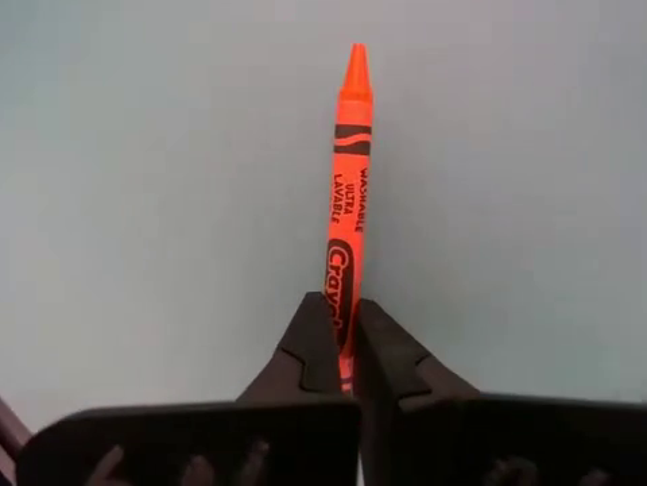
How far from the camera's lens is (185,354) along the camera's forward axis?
124 mm

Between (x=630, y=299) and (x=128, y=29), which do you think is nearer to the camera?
(x=630, y=299)

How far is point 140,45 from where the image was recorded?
121 mm

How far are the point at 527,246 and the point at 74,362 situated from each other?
13.4 centimetres

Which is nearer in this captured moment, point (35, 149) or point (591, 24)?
point (591, 24)

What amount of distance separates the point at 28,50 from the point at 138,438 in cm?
14.2

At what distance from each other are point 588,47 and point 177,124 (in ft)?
0.338

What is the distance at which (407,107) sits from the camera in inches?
4.28

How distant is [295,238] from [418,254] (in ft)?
0.104

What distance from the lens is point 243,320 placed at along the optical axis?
4.72 inches

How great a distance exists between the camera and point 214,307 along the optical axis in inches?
4.77

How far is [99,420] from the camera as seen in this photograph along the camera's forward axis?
0.035m

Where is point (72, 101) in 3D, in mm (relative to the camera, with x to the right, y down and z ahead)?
(-76, -43, 127)

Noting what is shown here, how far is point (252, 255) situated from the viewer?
0.388 ft

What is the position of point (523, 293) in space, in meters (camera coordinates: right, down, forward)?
(0.047, 0.012, 0.106)

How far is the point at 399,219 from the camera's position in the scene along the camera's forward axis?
11.0 cm

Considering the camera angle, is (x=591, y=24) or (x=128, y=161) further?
(x=128, y=161)
